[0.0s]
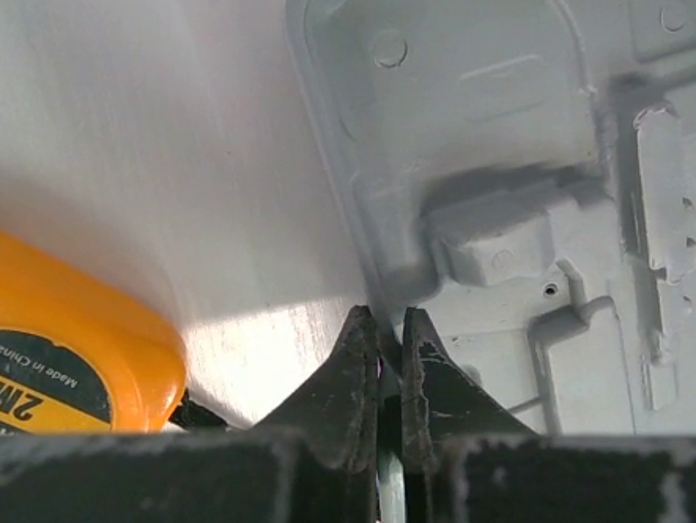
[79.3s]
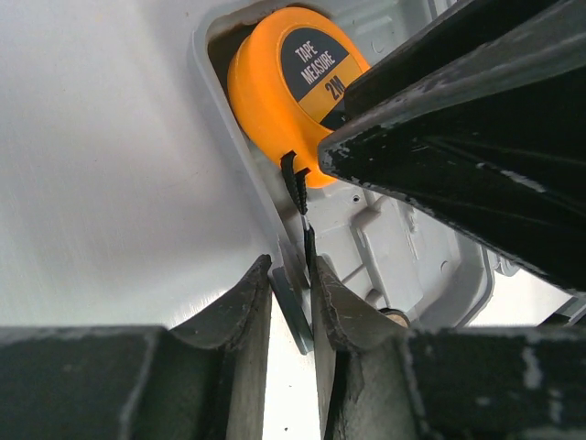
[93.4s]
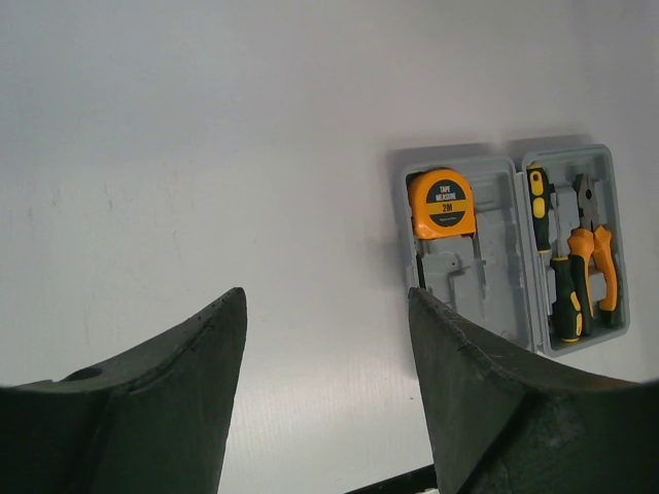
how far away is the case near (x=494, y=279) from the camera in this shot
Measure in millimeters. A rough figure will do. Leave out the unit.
376
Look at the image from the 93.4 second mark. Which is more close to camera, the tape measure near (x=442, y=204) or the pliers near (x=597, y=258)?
tape measure
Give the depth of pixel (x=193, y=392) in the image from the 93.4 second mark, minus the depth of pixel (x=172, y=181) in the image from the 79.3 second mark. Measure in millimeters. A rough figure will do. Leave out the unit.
-45
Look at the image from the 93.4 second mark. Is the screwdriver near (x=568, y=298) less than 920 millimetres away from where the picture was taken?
yes
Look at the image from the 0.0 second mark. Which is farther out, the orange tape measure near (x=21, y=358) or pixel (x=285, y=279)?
pixel (x=285, y=279)
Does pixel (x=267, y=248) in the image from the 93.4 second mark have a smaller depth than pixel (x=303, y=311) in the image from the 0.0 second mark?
no
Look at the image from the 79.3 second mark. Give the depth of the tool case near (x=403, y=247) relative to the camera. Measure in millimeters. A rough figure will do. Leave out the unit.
185
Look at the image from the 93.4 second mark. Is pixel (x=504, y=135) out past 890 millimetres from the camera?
no
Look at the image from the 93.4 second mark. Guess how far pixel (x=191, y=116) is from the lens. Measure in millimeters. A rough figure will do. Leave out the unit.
301
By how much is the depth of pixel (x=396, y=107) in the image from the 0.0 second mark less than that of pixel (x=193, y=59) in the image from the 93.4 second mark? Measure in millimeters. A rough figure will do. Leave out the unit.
157
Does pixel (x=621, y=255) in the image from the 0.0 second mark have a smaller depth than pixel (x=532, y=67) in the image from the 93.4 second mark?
yes
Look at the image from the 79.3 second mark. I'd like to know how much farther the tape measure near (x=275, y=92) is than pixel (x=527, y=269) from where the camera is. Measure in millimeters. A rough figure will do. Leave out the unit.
27
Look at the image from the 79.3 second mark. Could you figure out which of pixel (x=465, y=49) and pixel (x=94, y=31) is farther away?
pixel (x=94, y=31)
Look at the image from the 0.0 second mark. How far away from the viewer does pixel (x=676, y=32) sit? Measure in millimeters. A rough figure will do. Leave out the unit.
149
